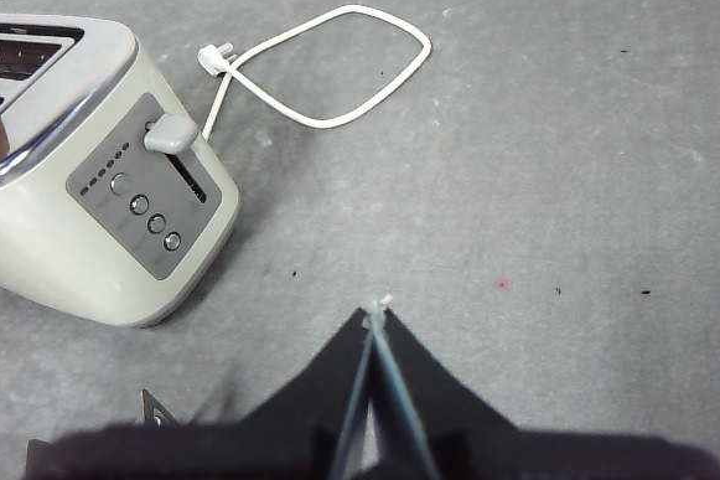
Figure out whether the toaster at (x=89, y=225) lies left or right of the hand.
left
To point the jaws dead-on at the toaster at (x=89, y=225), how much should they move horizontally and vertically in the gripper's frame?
left by 17.8 centimetres, down by 5.9 centimetres
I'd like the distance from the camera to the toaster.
34.2 centimetres
